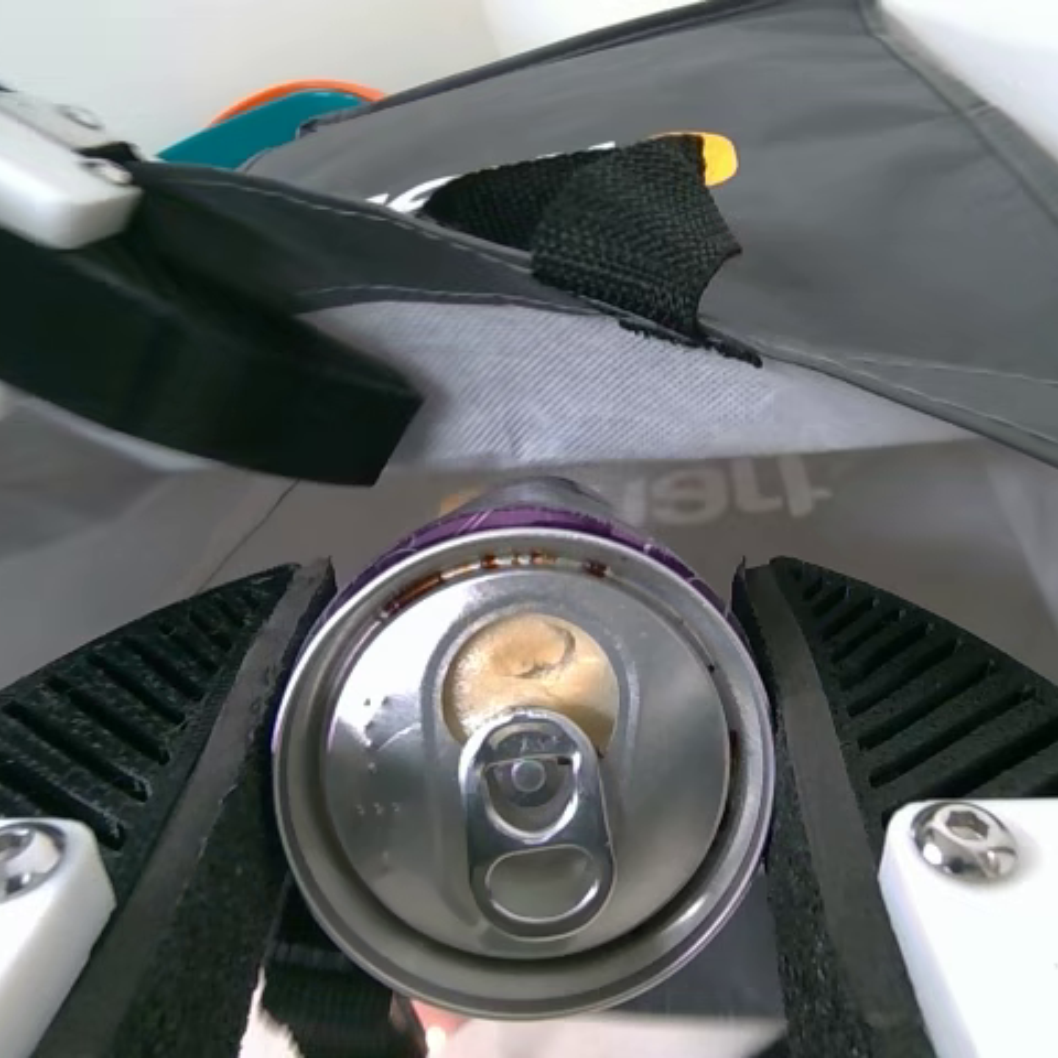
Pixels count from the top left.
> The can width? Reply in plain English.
I'd say 5.5 cm.
